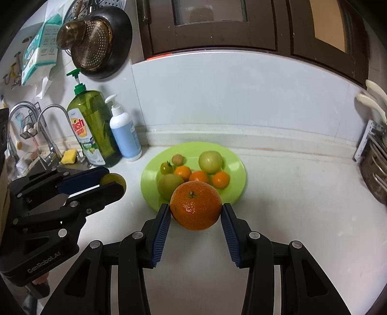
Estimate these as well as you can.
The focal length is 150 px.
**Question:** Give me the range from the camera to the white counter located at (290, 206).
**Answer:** approximately 9.4in

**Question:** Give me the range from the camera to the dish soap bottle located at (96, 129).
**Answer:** approximately 11.8in

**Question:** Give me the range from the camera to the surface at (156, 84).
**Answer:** approximately 12.6in

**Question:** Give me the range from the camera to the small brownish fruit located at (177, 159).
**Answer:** approximately 13.1in

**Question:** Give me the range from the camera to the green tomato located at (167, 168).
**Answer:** approximately 12.4in

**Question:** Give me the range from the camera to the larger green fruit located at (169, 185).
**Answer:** approximately 9.8in

